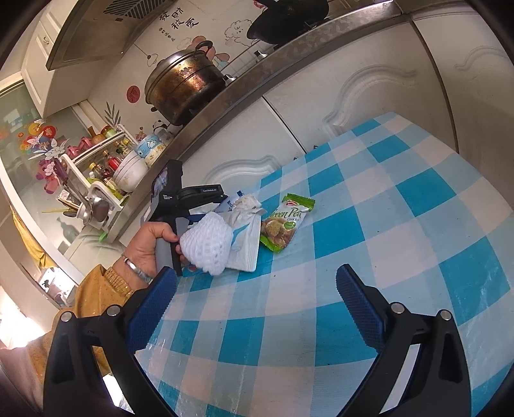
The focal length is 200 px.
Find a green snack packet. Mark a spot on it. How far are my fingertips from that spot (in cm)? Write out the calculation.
Where the fingertips would meet: at (260, 266), depth ≈ 12.9 cm
Green snack packet: at (284, 221), depth ≈ 25.7 cm
Forward = object depth - fingertip depth = 25.7 - 12.9 = 12.8 cm
Right of the fingertips ≈ 3.3 cm
Down from the fingertips ≈ -2.5 cm
Distance = √(forward² + right² + down²) = √(12.8² + 3.3² + (-2.5)²) = 13.5 cm
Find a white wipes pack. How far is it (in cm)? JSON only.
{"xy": [245, 247], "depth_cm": 25.0}
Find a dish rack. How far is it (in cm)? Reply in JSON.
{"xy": [96, 179], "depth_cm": 53.2}
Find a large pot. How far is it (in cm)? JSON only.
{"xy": [186, 86], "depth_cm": 47.5}
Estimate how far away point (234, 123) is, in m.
0.388
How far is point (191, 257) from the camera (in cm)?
24.8
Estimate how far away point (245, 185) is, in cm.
47.9
